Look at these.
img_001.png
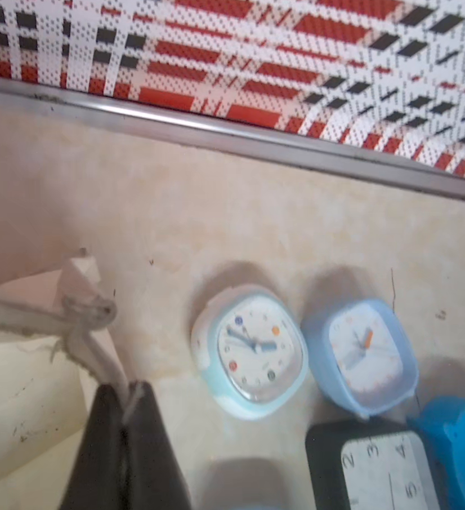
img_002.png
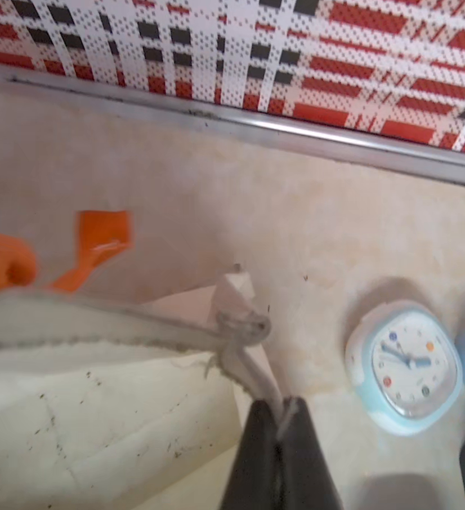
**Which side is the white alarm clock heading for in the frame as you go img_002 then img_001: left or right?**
Left.

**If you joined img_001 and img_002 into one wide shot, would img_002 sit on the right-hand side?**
No.

